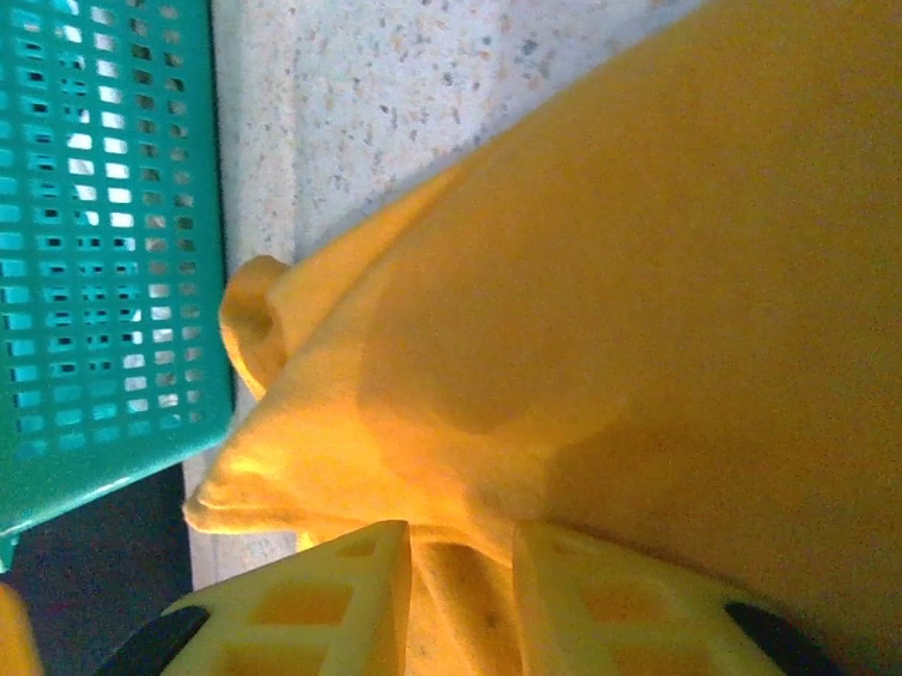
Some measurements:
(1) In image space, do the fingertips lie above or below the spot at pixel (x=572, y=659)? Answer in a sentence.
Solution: The fingertips appear above the spot at pixel (x=572, y=659) in the image.
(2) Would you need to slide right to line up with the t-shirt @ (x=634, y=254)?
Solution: Yes
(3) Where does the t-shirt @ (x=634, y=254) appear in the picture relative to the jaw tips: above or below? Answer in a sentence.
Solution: The t-shirt @ (x=634, y=254) appears above the jaw tips in the picture.
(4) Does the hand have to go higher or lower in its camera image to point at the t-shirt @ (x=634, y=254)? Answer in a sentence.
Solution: The answer is up.
